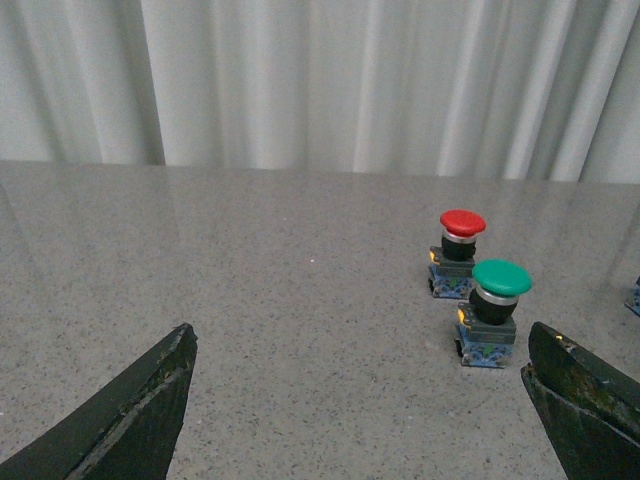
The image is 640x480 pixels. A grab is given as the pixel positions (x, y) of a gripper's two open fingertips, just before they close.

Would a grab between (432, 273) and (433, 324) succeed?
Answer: No

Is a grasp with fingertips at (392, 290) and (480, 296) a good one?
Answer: No

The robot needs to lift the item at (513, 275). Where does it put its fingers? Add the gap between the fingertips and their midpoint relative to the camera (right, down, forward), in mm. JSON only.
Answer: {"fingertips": [[449, 294], [537, 321]], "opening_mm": 60, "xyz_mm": [122, 44, 281]}

